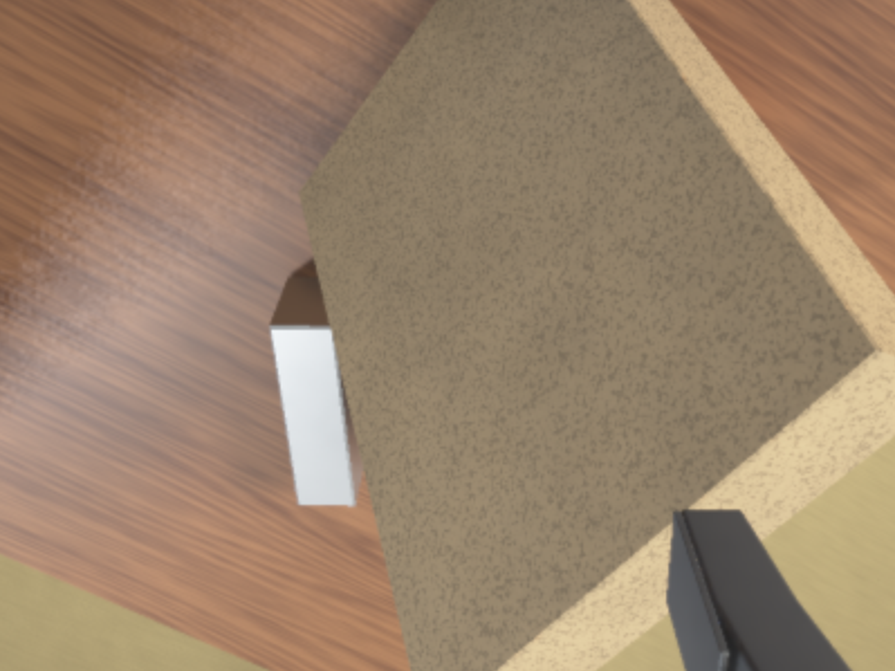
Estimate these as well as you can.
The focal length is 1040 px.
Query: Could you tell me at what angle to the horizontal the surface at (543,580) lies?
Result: 67 degrees.
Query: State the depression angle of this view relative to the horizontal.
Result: 53 degrees.
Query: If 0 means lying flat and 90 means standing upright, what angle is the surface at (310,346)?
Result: 0 degrees.
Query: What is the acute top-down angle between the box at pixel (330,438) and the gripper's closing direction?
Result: 88 degrees.
